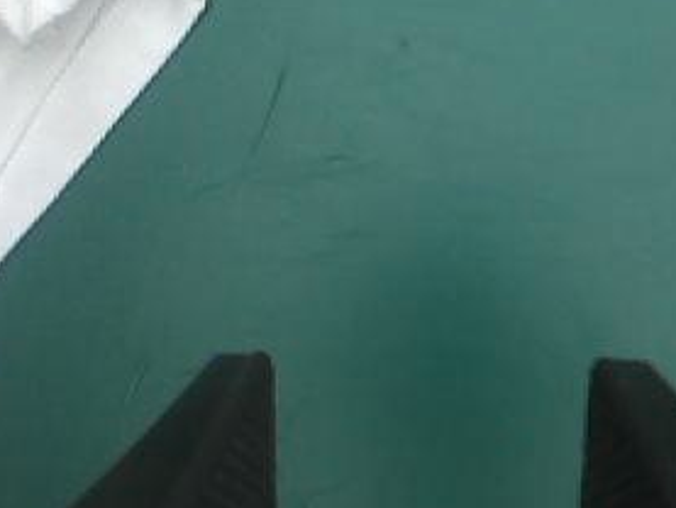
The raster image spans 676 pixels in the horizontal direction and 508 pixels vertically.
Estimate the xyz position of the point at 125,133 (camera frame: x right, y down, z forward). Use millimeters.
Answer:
(-60, -34, 342)

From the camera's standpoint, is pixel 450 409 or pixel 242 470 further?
pixel 450 409

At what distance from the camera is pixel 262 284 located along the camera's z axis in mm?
337

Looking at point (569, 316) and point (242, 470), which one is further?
point (569, 316)

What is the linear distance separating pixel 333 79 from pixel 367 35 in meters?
0.016

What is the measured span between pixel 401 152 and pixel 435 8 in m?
0.042

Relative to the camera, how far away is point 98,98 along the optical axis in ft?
1.117

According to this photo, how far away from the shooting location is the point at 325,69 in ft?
1.104

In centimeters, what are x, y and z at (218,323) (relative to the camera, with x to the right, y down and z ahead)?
(-3.3, 1.9, 33.8)

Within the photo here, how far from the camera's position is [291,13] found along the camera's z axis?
338 millimetres

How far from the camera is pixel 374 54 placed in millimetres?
335

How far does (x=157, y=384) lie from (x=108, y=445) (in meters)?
0.021

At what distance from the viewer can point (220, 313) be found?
338 mm

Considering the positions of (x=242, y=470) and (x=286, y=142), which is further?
(x=286, y=142)

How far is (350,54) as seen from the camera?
13.22 inches

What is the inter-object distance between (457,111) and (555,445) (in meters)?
0.094

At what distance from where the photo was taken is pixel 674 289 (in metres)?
0.326

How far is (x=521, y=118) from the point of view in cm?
33.1

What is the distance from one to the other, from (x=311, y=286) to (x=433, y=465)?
0.058 metres

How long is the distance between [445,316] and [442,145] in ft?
0.154

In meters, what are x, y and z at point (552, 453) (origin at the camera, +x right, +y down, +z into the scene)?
(0.058, 0.053, 0.328)
